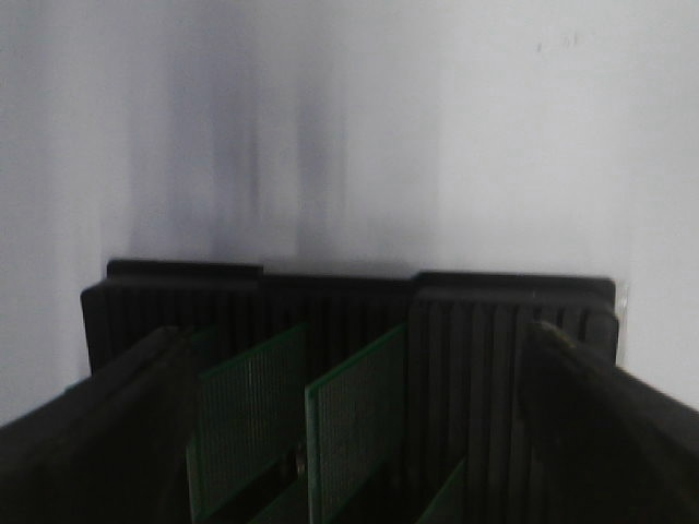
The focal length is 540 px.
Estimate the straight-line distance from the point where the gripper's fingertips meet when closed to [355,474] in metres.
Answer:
0.115

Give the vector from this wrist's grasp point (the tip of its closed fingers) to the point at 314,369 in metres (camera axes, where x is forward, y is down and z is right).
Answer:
(0.135, 0.027, -0.017)

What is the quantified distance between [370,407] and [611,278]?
0.430ft

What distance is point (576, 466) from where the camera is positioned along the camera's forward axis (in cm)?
8.5

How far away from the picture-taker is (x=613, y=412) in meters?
0.083

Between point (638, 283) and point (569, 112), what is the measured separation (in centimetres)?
8.7

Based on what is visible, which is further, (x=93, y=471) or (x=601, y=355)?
(x=601, y=355)

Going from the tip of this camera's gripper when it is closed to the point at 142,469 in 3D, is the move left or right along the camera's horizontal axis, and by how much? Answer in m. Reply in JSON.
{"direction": "left", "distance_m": 0.032}

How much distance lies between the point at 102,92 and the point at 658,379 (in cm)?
31.6

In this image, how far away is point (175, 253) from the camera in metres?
0.293

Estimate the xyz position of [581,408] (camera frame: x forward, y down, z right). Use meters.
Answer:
(0.086, 0.027, 0.036)

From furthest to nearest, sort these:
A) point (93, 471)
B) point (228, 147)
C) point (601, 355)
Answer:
point (228, 147)
point (601, 355)
point (93, 471)

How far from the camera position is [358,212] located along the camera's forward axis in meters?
0.274

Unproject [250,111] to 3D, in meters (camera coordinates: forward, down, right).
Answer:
(0.278, -0.066, -0.051)

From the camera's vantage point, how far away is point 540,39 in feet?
0.833

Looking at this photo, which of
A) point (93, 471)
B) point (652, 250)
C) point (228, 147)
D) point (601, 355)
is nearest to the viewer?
point (93, 471)

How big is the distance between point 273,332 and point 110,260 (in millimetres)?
110

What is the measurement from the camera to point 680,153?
0.813 feet

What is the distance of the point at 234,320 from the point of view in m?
0.257

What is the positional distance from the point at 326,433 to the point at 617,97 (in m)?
0.197

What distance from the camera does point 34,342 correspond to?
1.025 feet

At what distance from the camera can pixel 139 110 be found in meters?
0.287

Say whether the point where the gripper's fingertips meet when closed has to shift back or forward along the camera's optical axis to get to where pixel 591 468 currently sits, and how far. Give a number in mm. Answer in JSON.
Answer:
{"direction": "back", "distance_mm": 36}

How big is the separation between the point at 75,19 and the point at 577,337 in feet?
0.967

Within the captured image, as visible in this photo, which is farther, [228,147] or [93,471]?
[228,147]

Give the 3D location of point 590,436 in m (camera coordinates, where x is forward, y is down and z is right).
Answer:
(0.082, 0.030, 0.036)

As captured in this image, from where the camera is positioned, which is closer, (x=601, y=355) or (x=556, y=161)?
(x=601, y=355)
